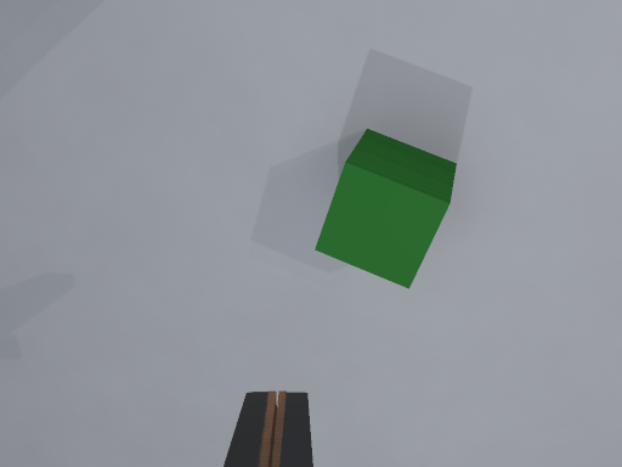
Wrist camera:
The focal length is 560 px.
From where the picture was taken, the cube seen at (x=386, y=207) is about 25.5 cm away.
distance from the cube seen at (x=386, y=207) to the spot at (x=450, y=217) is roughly 6.3 cm
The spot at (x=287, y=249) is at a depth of 34.3 cm.
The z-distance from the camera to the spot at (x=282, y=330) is 37.5 cm.
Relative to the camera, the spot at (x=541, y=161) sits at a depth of 27.4 cm.
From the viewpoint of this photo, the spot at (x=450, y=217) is 30.2 cm away.
